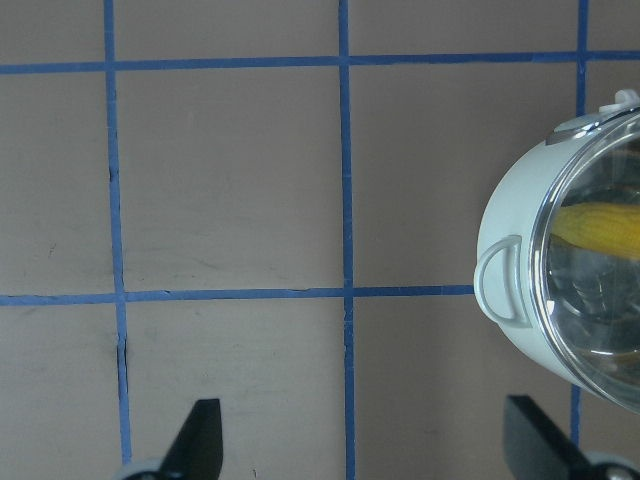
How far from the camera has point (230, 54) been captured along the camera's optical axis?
18.47 inches

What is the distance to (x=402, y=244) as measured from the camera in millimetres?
480

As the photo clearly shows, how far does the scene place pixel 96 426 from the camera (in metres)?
0.492

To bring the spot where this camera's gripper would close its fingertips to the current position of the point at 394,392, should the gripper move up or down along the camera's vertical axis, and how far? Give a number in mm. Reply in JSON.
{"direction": "down", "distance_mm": 103}

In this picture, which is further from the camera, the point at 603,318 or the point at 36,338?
the point at 36,338

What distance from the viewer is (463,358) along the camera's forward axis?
485 millimetres

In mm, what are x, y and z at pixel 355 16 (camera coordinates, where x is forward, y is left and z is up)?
(467, -31, 225)

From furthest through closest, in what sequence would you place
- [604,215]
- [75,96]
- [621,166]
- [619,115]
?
[75,96], [621,166], [604,215], [619,115]

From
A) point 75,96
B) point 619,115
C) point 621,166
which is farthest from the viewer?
point 75,96

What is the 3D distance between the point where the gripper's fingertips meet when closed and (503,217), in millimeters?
291

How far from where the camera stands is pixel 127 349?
0.487 meters

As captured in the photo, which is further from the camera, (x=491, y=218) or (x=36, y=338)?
(x=36, y=338)

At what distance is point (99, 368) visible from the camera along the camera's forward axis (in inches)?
19.21

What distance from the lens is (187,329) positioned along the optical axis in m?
0.485

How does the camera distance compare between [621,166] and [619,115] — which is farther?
[621,166]

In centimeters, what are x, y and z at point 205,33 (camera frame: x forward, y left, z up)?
(46.8, 12.0, 20.9)

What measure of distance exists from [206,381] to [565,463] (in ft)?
1.414

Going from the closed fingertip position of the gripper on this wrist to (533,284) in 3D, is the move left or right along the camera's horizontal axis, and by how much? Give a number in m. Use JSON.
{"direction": "right", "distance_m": 0.144}

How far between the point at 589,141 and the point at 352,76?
0.230m

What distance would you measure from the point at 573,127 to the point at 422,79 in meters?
0.155

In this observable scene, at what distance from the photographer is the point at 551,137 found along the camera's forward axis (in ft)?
1.309

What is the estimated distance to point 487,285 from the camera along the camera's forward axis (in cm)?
39.5

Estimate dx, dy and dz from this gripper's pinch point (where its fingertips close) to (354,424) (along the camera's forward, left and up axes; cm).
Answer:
(33.0, -2.0, -13.8)

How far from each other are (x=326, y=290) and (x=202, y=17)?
0.305 metres

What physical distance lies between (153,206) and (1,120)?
179 millimetres

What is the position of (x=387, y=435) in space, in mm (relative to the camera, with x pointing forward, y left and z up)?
(490, -67, -208)

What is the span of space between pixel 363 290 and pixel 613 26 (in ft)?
1.212
